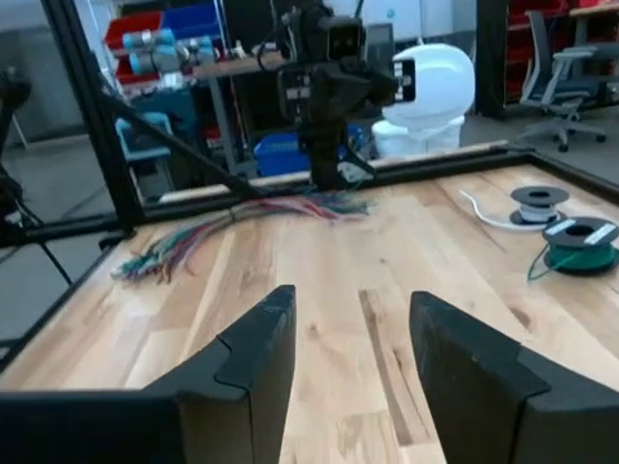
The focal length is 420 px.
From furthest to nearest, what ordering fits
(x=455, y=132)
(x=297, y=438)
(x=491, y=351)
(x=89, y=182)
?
(x=89, y=182)
(x=455, y=132)
(x=297, y=438)
(x=491, y=351)

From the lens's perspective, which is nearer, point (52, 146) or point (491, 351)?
point (491, 351)

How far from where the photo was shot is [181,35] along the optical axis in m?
2.55

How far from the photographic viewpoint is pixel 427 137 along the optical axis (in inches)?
78.78

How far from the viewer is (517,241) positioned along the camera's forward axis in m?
0.49

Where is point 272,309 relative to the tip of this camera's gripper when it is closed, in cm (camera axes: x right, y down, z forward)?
(-2.0, -0.3, -2.0)

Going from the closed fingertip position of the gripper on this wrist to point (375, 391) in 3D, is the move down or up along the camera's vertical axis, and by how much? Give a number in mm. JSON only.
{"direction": "down", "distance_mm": 103}

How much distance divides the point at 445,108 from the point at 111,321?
1808 mm

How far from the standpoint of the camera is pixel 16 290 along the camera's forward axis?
7.688ft

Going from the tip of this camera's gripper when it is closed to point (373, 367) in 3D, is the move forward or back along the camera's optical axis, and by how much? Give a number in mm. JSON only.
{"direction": "forward", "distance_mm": 232}

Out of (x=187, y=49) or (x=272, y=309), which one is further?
(x=187, y=49)

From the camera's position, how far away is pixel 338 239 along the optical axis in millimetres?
575

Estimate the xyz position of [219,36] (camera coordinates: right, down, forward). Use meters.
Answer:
(-0.553, -1.212, 2.600)

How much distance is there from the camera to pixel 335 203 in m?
0.69

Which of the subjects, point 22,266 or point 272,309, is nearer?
point 272,309

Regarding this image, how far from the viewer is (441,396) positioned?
0.276ft

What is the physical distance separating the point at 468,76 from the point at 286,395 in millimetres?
2112

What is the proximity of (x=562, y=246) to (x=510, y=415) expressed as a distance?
1.333ft

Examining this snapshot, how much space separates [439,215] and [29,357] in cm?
52.6

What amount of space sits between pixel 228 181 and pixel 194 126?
6.353ft

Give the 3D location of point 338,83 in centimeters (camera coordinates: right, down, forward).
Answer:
(3.4, -17.1, 48.0)

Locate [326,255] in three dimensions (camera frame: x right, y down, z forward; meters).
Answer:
(0.023, 0.031, 0.536)

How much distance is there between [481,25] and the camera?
405.0cm

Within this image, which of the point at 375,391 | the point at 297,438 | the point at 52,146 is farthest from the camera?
the point at 52,146

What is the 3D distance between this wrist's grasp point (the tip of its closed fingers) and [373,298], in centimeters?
33.0

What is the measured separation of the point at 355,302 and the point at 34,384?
1.032ft

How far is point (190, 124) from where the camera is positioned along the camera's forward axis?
249.5 cm
